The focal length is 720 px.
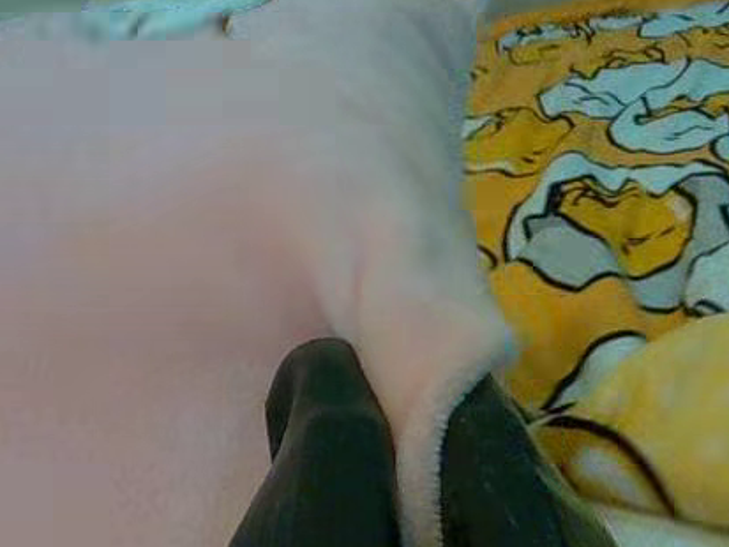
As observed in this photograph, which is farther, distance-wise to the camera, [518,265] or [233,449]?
[518,265]

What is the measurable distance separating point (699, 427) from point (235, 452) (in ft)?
0.819

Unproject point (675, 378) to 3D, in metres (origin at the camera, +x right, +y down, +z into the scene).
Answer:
(0.135, 0.046, 0.315)

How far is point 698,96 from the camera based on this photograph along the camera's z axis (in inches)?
27.17

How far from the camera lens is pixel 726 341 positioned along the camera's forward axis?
0.323 meters

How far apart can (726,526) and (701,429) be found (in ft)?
0.126

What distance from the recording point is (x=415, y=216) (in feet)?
0.346

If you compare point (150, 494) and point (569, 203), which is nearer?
point (150, 494)

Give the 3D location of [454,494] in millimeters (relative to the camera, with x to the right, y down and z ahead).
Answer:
(8, 19, 61)

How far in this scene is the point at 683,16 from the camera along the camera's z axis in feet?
3.040

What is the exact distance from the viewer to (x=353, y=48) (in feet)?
0.577

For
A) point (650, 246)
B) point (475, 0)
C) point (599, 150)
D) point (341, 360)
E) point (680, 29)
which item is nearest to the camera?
point (341, 360)

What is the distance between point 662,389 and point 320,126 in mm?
238

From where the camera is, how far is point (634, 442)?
0.996ft

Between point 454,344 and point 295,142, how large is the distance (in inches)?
2.59

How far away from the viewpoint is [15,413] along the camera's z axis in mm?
111

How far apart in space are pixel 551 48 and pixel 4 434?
907mm

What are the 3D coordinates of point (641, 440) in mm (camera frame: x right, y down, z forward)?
(116, 71, 302)

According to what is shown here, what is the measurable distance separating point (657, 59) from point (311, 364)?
830 mm

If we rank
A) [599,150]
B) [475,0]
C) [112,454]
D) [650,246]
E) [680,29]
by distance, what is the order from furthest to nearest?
[680,29] > [599,150] > [650,246] > [475,0] > [112,454]

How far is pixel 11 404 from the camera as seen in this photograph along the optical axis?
112mm

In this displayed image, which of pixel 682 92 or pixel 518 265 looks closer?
pixel 518 265

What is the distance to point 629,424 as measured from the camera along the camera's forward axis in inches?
12.15
